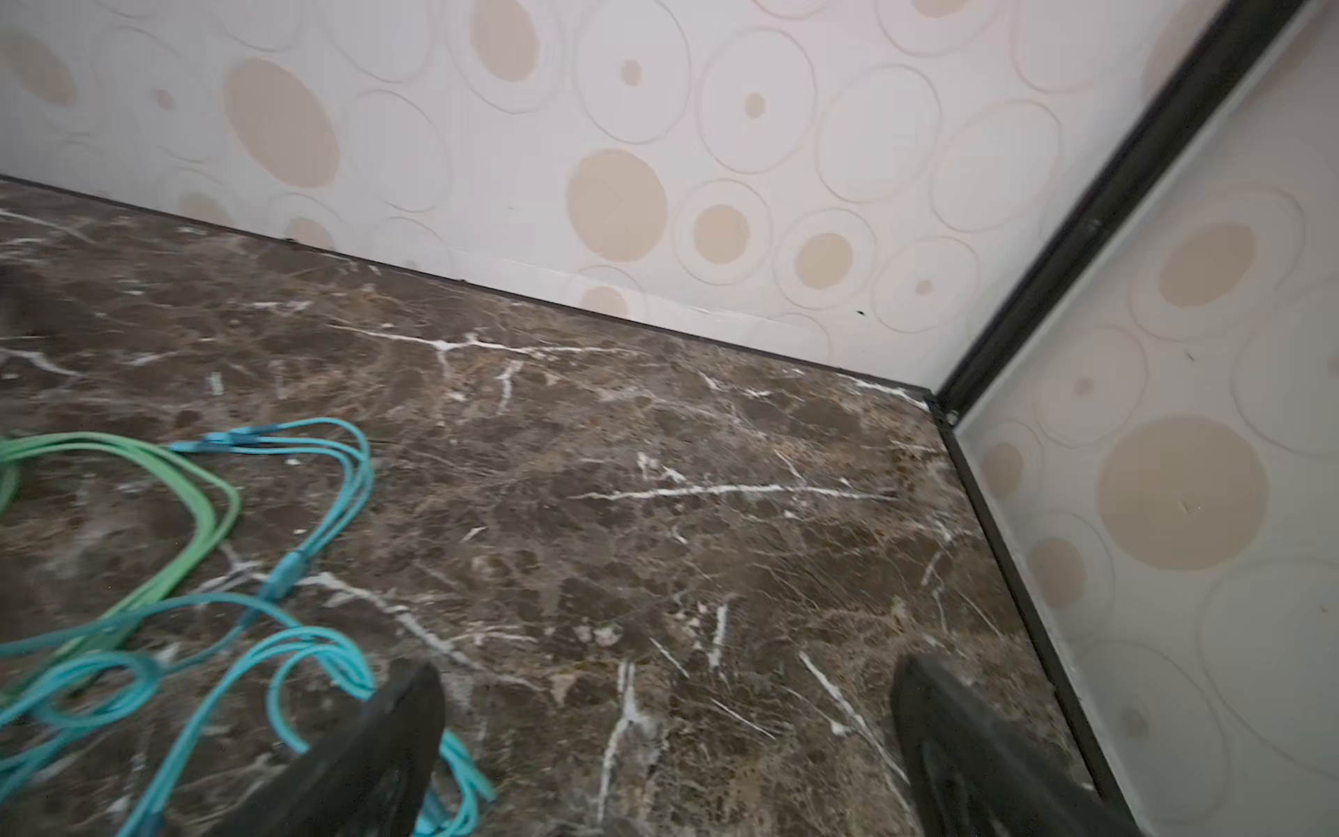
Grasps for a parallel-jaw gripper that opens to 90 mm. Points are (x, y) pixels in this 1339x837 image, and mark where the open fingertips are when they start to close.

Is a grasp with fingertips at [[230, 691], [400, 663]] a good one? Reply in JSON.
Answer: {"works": true}

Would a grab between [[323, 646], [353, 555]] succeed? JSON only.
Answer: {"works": false, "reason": "finger_hits_object"}

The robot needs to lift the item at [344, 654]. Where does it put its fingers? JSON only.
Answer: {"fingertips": [[314, 730], [334, 626]]}

